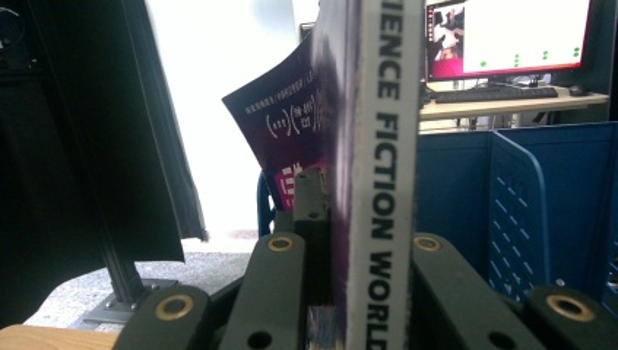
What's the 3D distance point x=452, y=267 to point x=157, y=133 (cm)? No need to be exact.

185 centimeters

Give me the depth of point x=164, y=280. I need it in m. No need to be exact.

1.59 meters

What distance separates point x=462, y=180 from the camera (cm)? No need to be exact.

26 centimeters

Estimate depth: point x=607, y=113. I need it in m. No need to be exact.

1.15 meters

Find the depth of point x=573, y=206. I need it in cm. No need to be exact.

25 centimeters

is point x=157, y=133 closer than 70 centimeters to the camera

no

